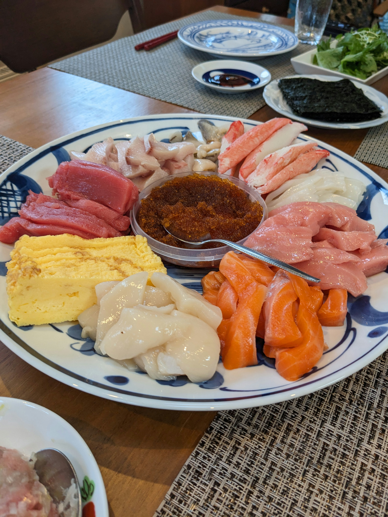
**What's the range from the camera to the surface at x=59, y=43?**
Maybe 783 millimeters.

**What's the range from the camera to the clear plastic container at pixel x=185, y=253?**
Maybe 355 millimeters.

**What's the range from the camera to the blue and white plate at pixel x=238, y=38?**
Maybe 694 millimeters.

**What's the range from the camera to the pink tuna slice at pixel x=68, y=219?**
Maybe 341 millimeters.

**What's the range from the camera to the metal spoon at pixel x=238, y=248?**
Maybe 330 millimeters.

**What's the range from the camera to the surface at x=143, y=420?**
Maybe 264 millimeters.

